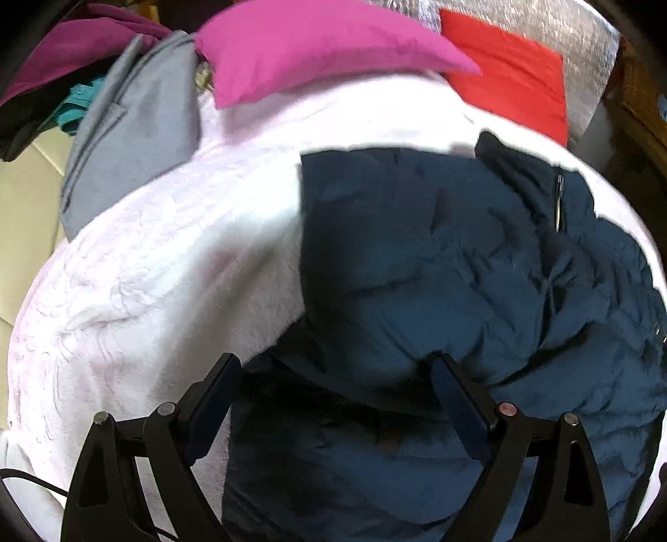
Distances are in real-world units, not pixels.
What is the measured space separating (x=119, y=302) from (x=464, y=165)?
1.187 ft

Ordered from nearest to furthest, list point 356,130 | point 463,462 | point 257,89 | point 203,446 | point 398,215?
point 203,446
point 463,462
point 398,215
point 257,89
point 356,130

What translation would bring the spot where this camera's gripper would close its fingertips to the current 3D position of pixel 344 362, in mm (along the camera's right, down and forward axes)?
(5, 2, -18)

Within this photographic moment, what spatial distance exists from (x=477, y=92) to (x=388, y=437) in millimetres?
669

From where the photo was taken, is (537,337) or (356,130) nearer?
(537,337)

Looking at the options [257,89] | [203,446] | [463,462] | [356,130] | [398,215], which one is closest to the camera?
[203,446]

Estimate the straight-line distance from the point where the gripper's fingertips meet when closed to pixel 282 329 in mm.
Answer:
46

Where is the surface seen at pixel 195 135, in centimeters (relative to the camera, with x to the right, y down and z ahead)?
(-21.1, -22.6, 29.9)

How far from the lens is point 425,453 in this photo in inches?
3.95

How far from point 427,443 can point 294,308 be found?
0.386 ft

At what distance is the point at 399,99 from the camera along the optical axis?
0.302 m

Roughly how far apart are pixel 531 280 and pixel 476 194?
4.41 inches

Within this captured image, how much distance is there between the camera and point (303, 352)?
0.400ft

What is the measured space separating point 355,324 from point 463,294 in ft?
0.180

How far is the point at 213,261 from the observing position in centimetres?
18.1

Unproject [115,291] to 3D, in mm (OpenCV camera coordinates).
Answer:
(-211, 8, 180)

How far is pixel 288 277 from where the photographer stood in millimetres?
181

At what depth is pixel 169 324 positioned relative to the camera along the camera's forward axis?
0.510 ft

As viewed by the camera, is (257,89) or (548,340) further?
(257,89)

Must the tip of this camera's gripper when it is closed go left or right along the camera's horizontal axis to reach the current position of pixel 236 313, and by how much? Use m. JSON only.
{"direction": "left", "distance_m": 0.066}

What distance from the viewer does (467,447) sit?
6.7cm

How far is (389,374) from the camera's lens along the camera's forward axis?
0.109 m

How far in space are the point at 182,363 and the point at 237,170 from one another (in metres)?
0.217

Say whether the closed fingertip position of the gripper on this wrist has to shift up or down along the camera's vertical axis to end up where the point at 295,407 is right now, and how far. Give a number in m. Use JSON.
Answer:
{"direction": "down", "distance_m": 0.031}

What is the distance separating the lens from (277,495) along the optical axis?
0.320 ft

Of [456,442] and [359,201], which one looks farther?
[359,201]

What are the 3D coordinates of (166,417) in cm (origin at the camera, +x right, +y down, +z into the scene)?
(-5.4, 4.3, 6.1)
